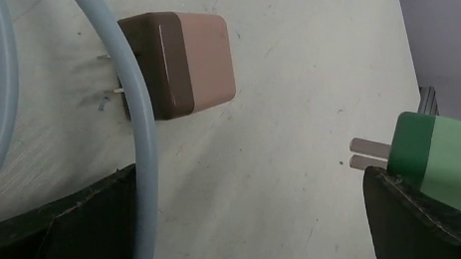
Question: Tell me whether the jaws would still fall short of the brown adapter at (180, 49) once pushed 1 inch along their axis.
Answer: Yes

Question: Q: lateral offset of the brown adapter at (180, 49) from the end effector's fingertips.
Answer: 1 inch to the left

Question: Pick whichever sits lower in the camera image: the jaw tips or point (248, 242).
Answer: Point (248, 242)

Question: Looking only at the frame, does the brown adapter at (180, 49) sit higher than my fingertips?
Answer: Yes

